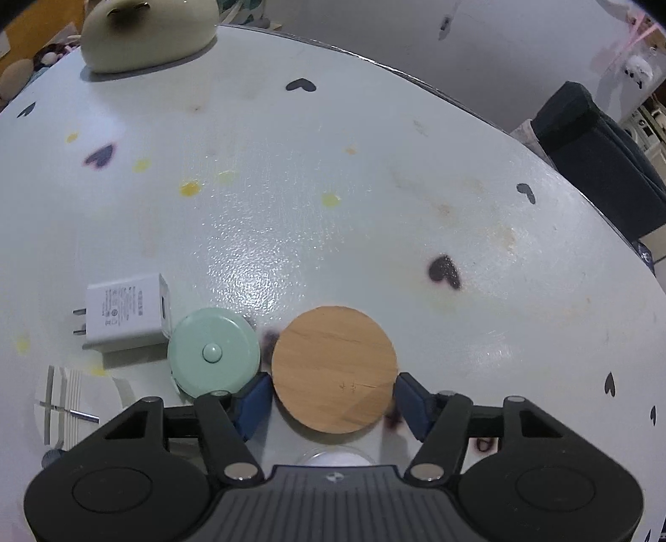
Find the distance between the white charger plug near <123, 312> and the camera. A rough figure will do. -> 14 centimeters
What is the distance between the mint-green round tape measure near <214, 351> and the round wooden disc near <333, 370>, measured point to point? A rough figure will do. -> 6 centimeters
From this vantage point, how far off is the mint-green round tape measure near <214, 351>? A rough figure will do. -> 15 centimeters
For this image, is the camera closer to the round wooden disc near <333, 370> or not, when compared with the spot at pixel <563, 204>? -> yes
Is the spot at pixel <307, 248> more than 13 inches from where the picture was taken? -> no
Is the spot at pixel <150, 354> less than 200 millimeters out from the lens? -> yes
